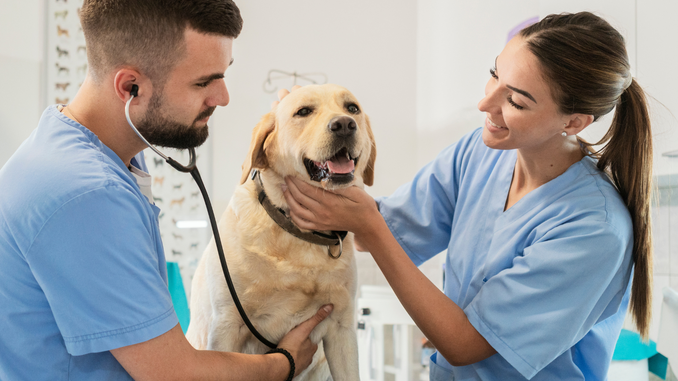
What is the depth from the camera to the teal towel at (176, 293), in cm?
173.0
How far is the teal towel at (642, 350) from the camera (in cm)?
200.6
